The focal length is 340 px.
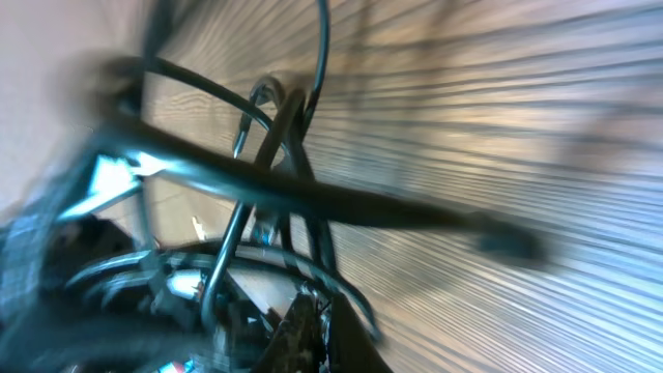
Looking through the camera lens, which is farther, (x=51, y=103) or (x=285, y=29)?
(x=51, y=103)

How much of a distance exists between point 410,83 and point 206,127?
34.2 cm

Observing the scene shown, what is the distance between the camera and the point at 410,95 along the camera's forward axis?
0.454 ft

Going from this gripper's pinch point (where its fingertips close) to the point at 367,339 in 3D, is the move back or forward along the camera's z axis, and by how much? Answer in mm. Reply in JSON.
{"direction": "back", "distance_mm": 29}

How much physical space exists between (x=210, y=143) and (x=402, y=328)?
33.1 centimetres

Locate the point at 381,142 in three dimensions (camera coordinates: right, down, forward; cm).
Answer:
(2.6, -2.1, 16.4)

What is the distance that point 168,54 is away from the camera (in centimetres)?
42.7

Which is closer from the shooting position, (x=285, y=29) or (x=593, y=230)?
(x=593, y=230)

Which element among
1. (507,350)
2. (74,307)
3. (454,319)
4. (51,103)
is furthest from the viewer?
(51,103)

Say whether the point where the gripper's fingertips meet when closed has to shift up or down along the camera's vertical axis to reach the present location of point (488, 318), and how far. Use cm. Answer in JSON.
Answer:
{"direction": "down", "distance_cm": 2.7}

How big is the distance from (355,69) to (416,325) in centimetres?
15.7

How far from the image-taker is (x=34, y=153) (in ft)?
2.189

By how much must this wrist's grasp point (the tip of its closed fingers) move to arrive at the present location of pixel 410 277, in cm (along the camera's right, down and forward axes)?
(4.7, 1.8, 9.7)

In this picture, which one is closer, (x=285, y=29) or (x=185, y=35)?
(x=285, y=29)

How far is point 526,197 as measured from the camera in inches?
4.55

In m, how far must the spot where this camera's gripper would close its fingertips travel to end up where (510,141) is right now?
0.080

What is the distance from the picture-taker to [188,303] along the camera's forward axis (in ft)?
0.451

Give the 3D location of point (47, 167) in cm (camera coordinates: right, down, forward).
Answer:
(-57.6, -3.6, 68.1)

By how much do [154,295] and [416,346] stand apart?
0.165 meters

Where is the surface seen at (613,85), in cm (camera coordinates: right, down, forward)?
(7.2, -2.5, 8.4)

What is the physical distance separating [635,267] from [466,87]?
7.4 cm

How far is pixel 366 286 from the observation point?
0.242m

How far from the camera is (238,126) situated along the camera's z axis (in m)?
0.322

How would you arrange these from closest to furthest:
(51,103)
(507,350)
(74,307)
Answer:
1. (74,307)
2. (507,350)
3. (51,103)

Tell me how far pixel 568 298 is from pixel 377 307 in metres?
0.142

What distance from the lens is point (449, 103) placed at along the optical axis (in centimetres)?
12.5

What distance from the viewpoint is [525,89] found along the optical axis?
101 millimetres
